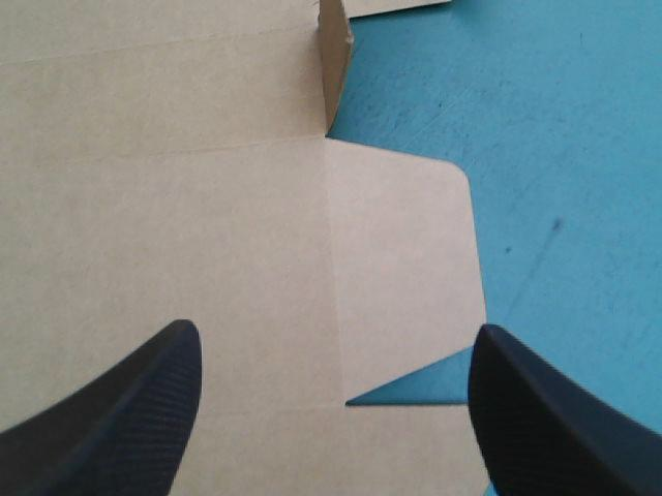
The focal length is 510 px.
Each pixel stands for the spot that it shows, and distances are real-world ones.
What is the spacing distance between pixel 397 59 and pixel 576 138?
0.470 feet

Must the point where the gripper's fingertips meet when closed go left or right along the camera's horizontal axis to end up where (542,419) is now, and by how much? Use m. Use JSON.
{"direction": "right", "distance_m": 0.034}

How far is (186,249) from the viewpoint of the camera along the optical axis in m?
0.373

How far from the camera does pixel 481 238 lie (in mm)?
359

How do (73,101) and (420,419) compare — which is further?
(73,101)

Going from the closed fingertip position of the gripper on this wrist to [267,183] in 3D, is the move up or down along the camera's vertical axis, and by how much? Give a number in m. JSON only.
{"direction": "up", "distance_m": 0.062}

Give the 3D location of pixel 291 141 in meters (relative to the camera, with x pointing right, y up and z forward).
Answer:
(-0.029, 0.063, 0.386)

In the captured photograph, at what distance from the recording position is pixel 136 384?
0.088 meters

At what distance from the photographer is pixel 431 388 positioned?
0.340 metres

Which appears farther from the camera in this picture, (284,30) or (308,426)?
(284,30)

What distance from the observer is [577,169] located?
364mm

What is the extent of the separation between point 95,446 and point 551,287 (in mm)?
331

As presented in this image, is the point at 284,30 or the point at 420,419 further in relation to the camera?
the point at 284,30

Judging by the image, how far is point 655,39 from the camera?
0.381 meters

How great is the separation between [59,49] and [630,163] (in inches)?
17.53

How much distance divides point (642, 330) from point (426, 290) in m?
0.140

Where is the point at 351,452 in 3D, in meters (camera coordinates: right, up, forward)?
(0.014, -0.148, 0.334)

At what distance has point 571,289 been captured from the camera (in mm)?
346

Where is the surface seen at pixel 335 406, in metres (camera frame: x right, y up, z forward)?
(0.004, -0.121, 0.341)

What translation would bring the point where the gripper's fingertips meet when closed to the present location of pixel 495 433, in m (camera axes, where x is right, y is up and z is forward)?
(0.033, -0.011, -0.017)

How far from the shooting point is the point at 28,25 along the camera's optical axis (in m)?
0.426

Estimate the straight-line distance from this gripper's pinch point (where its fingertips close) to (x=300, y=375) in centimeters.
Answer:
23.6

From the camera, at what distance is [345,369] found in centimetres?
34.6

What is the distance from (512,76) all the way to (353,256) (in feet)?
0.591

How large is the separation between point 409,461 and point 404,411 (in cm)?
3.0
